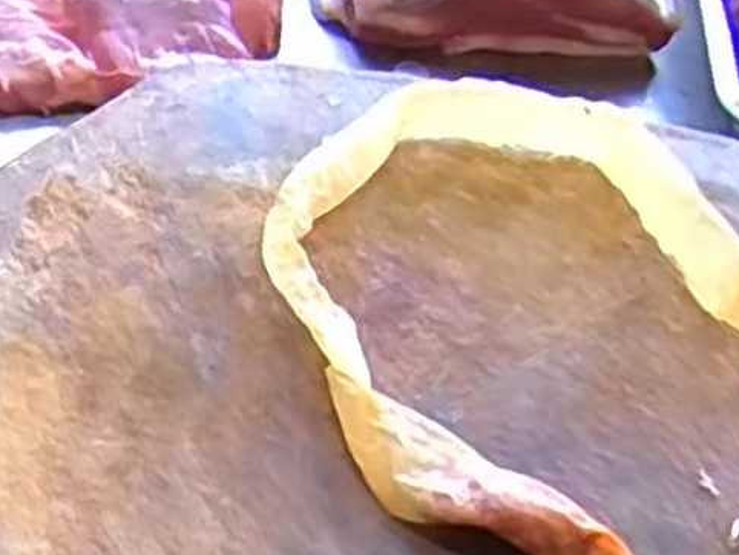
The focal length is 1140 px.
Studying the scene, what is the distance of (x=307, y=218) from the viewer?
1.616 feet

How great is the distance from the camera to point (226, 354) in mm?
463

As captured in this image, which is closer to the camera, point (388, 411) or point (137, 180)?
point (388, 411)

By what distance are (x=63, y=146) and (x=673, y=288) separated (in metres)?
0.285

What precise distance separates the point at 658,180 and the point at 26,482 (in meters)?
0.302

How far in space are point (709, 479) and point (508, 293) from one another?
0.362 feet

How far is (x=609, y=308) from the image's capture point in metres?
0.505

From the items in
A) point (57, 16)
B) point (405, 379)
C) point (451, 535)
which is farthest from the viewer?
point (57, 16)

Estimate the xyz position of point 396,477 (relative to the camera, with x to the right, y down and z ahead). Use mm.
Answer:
(10, 74, 426)

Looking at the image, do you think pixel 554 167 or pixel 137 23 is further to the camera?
pixel 137 23

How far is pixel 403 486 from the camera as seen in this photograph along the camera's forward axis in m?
0.424

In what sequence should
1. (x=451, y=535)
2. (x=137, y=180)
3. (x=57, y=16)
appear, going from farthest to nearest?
(x=57, y=16), (x=137, y=180), (x=451, y=535)

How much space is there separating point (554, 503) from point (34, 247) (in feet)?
0.783

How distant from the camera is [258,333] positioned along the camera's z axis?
47.0 cm

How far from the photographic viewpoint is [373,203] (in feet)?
1.712

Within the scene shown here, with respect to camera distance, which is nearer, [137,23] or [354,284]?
[354,284]

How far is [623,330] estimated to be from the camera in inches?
19.65

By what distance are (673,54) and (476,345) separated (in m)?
0.347

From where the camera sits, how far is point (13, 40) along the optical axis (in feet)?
2.165

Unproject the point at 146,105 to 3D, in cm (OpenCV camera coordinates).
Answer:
(-10.9, -8.4, 54.6)

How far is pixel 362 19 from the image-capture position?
0.728m

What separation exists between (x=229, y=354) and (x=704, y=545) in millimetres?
195

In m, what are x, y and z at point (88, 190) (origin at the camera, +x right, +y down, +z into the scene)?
(-0.127, -0.039, 0.506)
